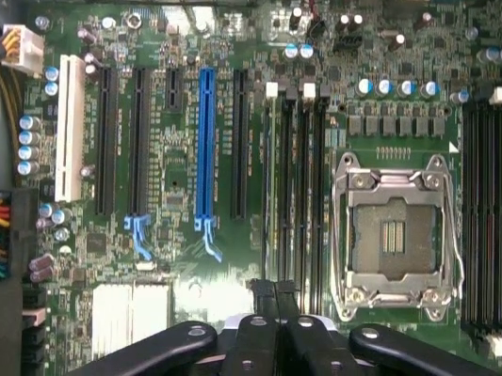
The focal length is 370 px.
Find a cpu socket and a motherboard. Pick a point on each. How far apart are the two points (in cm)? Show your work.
Cpu socket: at (393, 234), depth ≈ 22.7 cm
Motherboard: at (314, 145), depth ≈ 23.0 cm
Difference across the image ≈ 7.3 cm
Depth difference = 23.0 - 22.7 = 0.3 cm
Straight-line distance = √(difference across the image² + depth difference²) = √(7.3² + 0.3²) = 7.3 cm
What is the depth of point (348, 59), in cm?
23.3
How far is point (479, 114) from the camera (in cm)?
22.8
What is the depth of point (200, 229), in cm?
21.5
